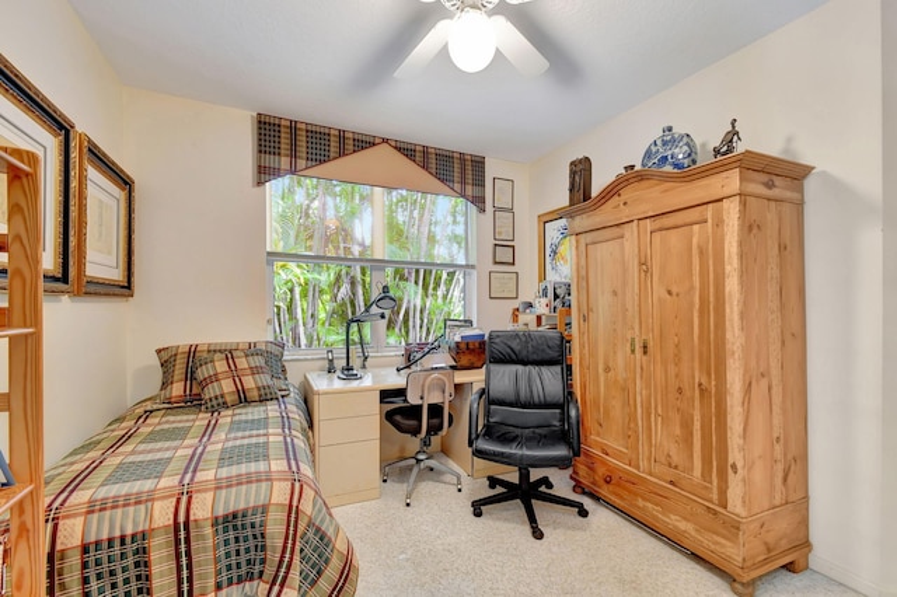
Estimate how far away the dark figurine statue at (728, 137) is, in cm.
194.7
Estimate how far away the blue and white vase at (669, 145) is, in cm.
214.5
